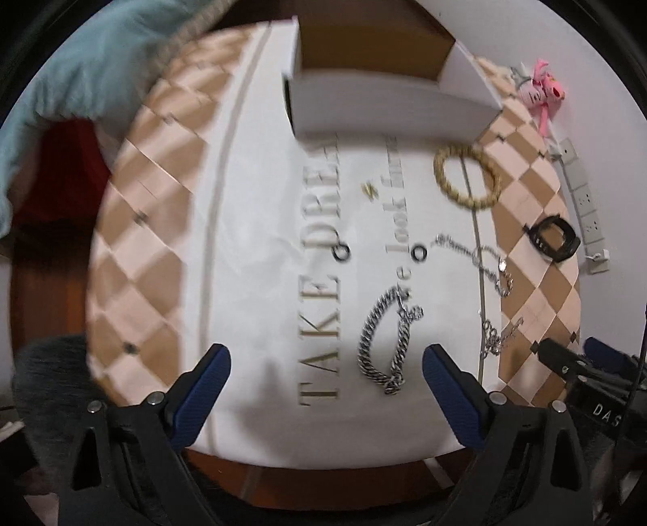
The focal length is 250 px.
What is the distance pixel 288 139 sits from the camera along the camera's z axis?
196 millimetres

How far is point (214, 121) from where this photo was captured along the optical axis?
198 millimetres

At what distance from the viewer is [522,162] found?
0.204 meters

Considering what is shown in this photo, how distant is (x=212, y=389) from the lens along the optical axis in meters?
0.090

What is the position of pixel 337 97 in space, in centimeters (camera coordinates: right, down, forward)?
(1.0, -13.2, 15.0)

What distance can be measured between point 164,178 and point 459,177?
11.01 inches

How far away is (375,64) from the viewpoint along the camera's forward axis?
0.182m

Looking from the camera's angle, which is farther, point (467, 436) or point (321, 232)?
point (321, 232)

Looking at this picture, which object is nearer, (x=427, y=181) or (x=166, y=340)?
(x=166, y=340)

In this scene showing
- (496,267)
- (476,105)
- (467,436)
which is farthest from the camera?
(496,267)

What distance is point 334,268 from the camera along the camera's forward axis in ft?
0.588

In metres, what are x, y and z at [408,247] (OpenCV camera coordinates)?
(0.065, -0.022, 0.183)

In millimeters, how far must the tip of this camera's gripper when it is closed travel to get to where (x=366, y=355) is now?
55

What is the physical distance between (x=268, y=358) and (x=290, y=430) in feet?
0.197

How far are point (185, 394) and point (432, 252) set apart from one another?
18.5 cm

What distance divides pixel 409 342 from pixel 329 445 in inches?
4.02

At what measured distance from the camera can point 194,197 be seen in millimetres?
185

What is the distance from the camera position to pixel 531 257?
0.186 meters

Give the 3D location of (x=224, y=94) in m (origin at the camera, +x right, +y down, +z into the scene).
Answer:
(-0.111, -0.200, 0.205)

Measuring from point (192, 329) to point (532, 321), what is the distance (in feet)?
1.001

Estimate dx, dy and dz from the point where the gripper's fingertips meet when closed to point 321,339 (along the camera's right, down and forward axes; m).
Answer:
(-0.002, 0.011, 0.041)

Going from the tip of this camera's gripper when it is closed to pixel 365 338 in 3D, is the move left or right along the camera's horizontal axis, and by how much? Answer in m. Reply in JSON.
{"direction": "right", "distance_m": 0.029}

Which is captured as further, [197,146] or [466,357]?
[197,146]

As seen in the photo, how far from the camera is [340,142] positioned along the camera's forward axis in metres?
0.196

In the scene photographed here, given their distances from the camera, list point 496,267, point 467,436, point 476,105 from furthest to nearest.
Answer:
1. point 496,267
2. point 476,105
3. point 467,436

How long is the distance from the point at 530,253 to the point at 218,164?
1.022 ft

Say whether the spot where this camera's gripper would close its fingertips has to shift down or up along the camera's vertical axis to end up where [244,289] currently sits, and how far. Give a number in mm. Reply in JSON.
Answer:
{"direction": "up", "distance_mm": 24}
